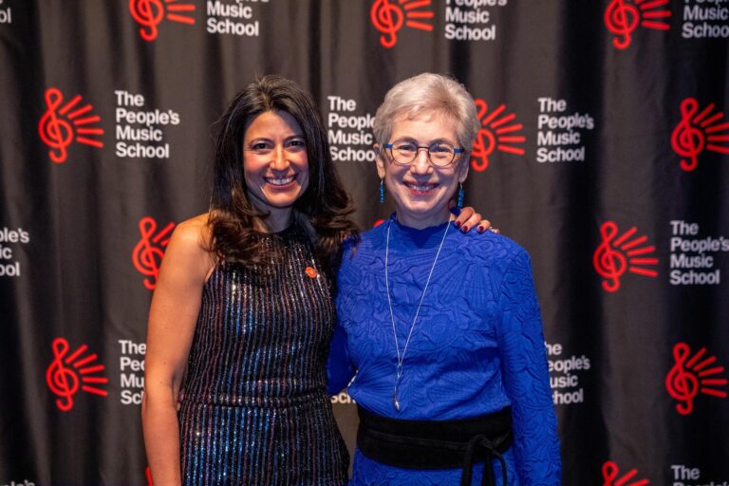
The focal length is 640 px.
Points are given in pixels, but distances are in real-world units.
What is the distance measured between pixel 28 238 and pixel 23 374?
577 mm

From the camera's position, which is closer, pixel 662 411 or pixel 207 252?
pixel 207 252

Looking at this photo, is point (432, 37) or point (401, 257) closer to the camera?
point (401, 257)

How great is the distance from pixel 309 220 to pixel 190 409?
0.61 meters

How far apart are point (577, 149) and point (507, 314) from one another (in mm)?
1546

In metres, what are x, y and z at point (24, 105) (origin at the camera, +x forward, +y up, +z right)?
(2.68, 0.58, -1.43)

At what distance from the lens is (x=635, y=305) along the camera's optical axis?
282 centimetres

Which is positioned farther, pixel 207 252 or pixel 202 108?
pixel 202 108

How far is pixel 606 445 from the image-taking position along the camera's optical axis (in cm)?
284

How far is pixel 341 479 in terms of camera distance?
1.72 m

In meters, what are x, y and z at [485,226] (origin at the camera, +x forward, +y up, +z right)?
(1.63, 0.04, 0.31)

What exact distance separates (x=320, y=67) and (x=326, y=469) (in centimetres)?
170

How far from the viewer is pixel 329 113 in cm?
273

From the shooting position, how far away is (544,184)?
279 cm

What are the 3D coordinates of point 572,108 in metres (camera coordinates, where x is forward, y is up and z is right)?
(2.78, 0.59, 0.91)

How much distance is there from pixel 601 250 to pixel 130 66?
2.17 metres

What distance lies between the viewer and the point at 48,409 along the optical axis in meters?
2.73

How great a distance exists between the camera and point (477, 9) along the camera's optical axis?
275cm

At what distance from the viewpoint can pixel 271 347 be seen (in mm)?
1583

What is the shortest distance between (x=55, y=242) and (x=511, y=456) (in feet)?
6.83

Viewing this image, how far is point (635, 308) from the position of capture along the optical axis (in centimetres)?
282
